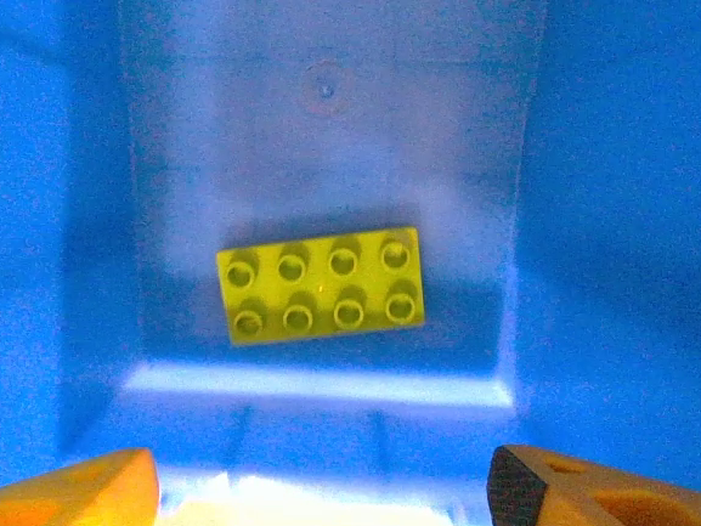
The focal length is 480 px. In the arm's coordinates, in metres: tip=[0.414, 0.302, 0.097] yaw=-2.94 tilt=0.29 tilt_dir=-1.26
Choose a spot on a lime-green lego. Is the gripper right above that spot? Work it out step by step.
Lime-green lego: pixel (322, 286)
Going straight down, the gripper lands at: (329, 357)
Gap right in the image ≈ -0.002 m
Gap up in the image ≈ 0.026 m
Image right, in the arm's axes = (cos(yaw), sin(yaw)) = (cos(-2.94), sin(-2.94)) = (-0.980, -0.200)
Image up, in the arm's axes = (-sin(yaw), cos(yaw)) = (0.200, -0.980)
Move = gap right × image right + gap up × image up = -0.002 × (-0.980, -0.200) + 0.026 × (0.200, -0.980) = (0.007, -0.025) m
Target = tip + move = (0.414, 0.302) + (0.007, -0.025) = (0.421, 0.277) m
Length of the move = √(0.007² + (-0.025)²) = 0.026 m
Lined up (within 0.02 m)? 0.026 ≥ 0.02, so no
